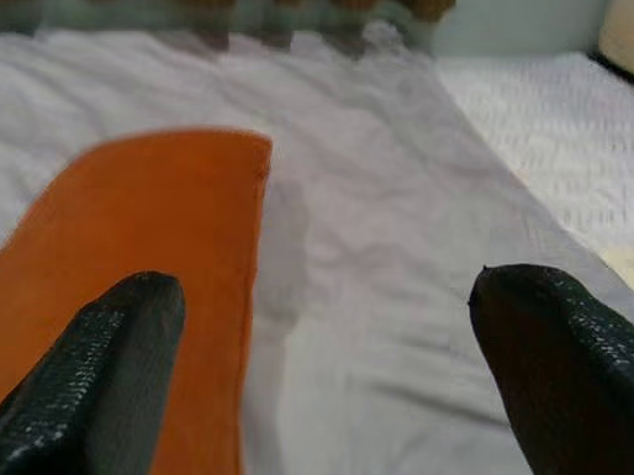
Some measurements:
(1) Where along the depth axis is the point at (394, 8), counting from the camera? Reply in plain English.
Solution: Depth: 99 centimeters.
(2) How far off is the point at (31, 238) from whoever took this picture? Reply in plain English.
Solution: Approximately 35 centimeters.
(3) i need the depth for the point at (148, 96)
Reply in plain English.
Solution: Around 78 centimeters.
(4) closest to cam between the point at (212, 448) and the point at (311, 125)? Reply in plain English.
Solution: The point at (212, 448) is the nearer one.
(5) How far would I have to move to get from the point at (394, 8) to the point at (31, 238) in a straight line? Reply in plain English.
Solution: My estimate is 86 centimeters.
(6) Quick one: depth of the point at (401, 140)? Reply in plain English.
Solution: I'd say 73 centimeters.
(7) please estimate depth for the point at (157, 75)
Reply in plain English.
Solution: 83 centimeters from the camera.
